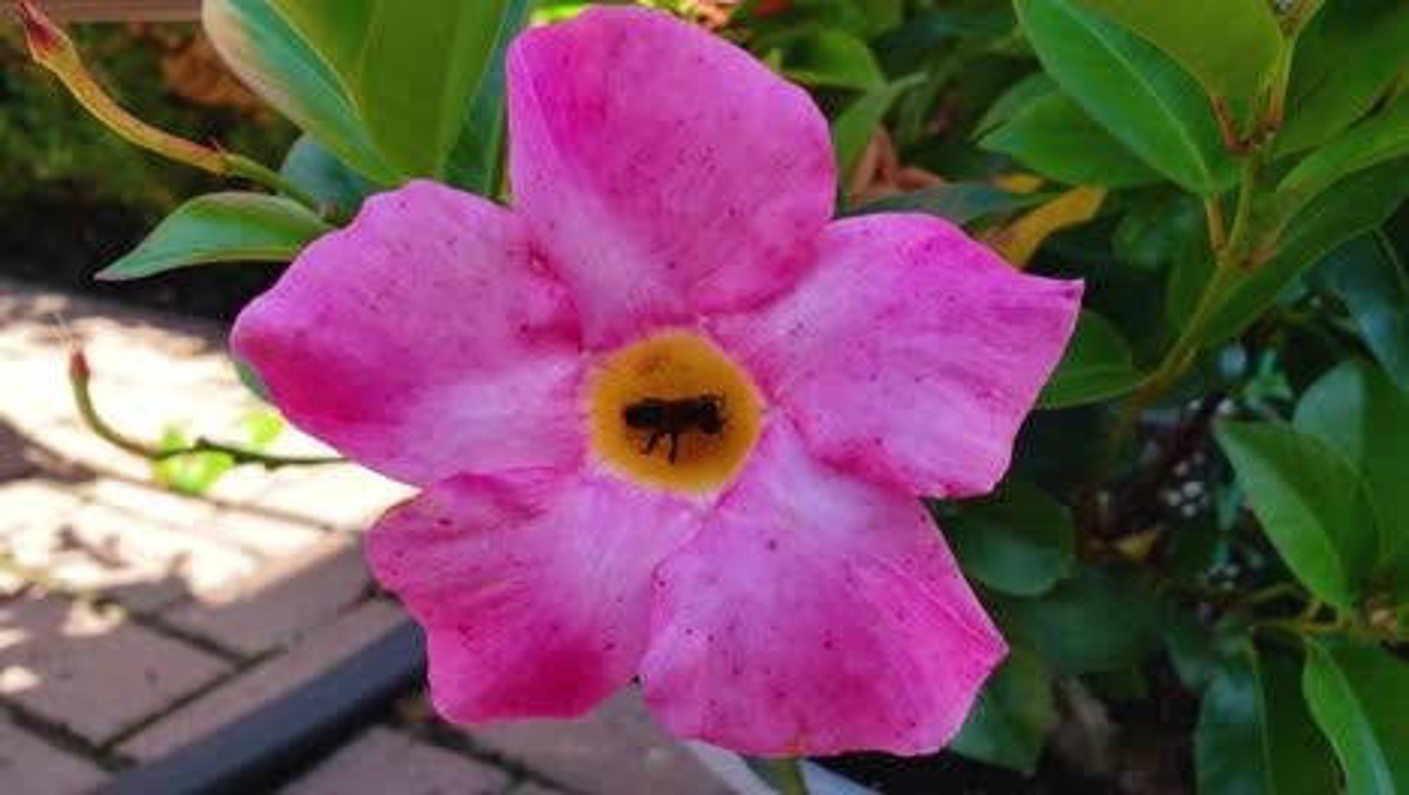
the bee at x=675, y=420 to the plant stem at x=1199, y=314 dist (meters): 0.083
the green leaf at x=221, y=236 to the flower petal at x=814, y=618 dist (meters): 0.093
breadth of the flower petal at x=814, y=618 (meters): 0.035
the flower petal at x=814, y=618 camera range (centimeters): 20.7
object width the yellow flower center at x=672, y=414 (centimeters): 1.9
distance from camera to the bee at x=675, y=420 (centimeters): 22.4
